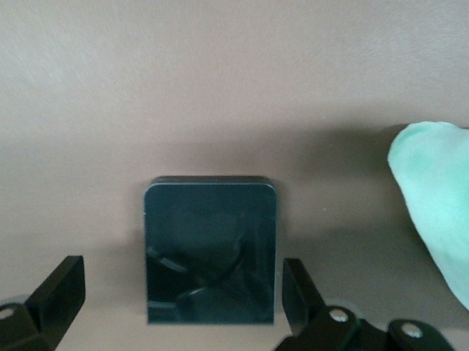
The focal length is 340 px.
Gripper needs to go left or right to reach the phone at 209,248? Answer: right
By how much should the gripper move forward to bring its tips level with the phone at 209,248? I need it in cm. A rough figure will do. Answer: 2 centimeters
